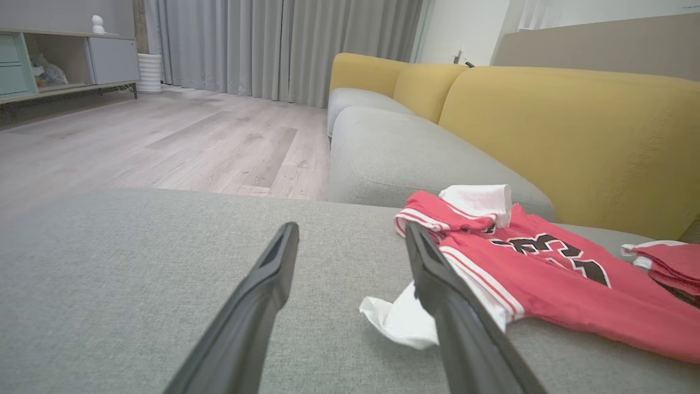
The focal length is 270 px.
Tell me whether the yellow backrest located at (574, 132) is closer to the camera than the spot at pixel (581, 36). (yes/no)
Yes.
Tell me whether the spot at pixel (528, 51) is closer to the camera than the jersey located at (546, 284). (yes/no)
No.
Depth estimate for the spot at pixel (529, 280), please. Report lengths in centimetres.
23.2 cm.
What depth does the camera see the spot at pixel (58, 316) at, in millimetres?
Close to 175 mm.
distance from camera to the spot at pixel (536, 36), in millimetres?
It's about 1295 mm away.
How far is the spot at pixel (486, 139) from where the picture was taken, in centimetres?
The depth is 108.8 cm.
